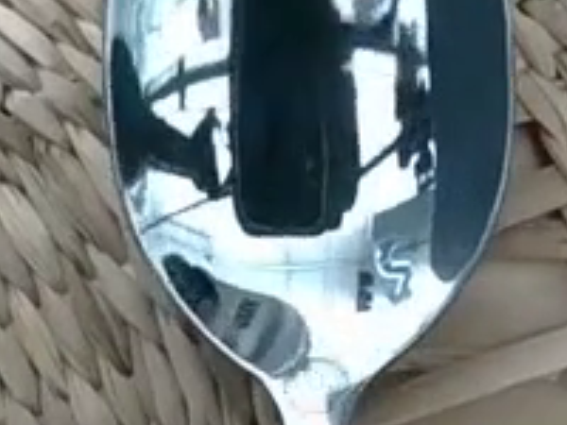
Depth estimate for the orange-handled spoon @ <307, 89>, please.
1. 8.4 inches
2. 3.8 inches
Answer: 2.
If I'm looking through this camera, how far away is the spot at <154, 21>?
1. 3.9 inches
2. 7.0 inches
Answer: 1.
How distant is the spot at <412, 236> from the spot at <537, 259>?
1. 6.8 inches
2. 0.9 inches
3. 3.5 inches
4. 1.8 inches
Answer: 2.
How far is the spot at <412, 236> from where the picture was taken?
1. 2.6 inches
2. 3.8 inches
Answer: 2.
